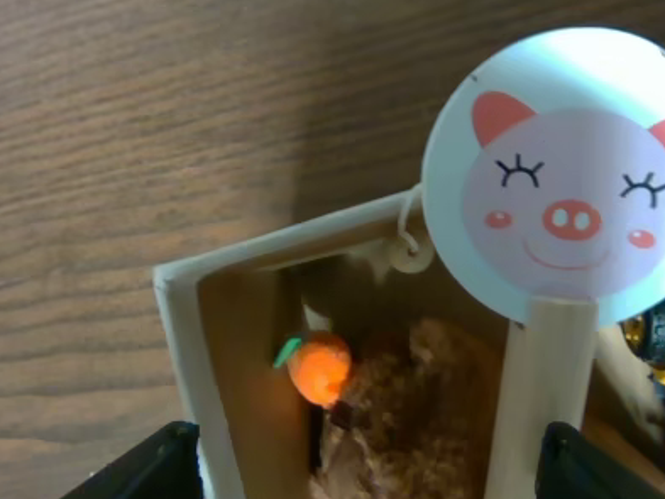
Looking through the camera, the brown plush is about 0.14 meters away.
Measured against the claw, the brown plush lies right.
